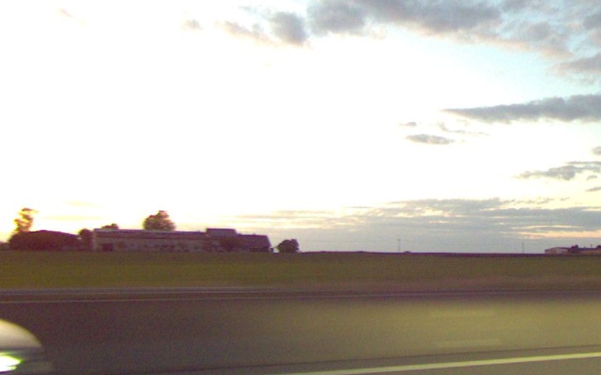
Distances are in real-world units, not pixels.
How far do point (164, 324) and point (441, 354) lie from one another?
11.8ft

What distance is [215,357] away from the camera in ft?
30.3

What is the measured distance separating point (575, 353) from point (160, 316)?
18.2 ft

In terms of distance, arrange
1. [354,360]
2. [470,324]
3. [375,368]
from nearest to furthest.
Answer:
[375,368]
[354,360]
[470,324]

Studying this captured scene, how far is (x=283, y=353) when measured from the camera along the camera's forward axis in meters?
9.45

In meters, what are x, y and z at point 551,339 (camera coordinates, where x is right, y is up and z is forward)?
(3.73, -2.18, 10.85)

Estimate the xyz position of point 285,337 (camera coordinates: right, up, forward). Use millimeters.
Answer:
(-179, -1816, 9692)

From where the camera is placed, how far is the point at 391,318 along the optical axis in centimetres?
1019

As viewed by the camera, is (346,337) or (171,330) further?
(346,337)

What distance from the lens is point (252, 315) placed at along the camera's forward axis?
9.61 metres

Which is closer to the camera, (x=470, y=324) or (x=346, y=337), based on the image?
(x=346, y=337)

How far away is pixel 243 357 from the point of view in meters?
9.32

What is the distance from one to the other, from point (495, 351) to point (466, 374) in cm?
195

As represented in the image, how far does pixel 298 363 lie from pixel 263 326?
2.11 ft

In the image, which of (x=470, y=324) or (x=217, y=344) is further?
(x=470, y=324)

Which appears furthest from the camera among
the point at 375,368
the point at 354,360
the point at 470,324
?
the point at 470,324

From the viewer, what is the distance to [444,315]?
10.4 m

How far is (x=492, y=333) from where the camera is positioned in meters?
10.6

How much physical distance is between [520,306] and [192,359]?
4827 mm

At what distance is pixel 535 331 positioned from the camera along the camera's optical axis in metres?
10.8

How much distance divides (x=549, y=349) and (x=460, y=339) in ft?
4.67

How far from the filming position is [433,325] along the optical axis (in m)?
10.4

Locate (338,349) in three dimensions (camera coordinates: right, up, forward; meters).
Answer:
(0.50, -2.01, 9.79)
